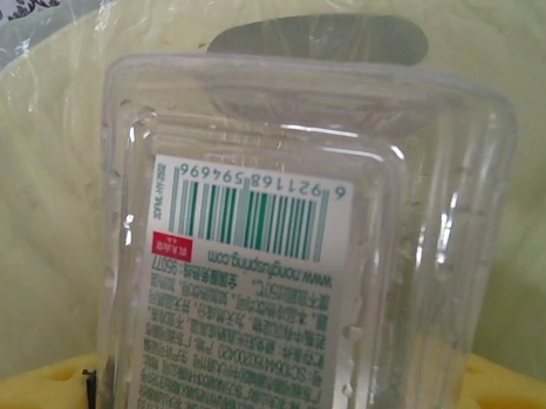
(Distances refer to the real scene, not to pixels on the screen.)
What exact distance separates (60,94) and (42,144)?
0.021 metres

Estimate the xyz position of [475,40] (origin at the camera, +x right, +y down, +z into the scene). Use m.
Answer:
(0.072, -0.059, 0.166)

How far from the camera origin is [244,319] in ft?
0.223

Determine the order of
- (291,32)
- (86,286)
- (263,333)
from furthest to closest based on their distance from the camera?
(86,286) > (291,32) > (263,333)

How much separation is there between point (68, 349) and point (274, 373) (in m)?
0.184

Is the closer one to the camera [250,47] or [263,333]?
[263,333]

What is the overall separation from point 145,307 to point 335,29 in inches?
5.75

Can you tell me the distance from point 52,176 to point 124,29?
65 mm

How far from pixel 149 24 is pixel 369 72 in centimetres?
9.2

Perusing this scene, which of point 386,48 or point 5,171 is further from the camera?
point 386,48

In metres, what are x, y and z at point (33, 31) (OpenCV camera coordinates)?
(-0.081, -0.059, 0.151)

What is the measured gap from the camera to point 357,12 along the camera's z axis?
173 millimetres

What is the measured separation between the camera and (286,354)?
6.7cm

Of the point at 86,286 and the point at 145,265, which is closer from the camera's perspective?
the point at 145,265

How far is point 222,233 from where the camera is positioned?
6.9cm

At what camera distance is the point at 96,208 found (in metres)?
0.206

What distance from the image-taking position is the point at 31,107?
0.526 feet

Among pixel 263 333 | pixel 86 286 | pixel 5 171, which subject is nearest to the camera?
pixel 263 333

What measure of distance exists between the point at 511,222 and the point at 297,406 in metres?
0.190

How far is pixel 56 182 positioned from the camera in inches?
7.22

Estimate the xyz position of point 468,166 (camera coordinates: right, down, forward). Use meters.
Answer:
(0.079, -0.015, 0.188)

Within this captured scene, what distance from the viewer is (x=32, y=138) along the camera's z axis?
166 millimetres

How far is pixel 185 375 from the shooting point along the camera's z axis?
70 millimetres
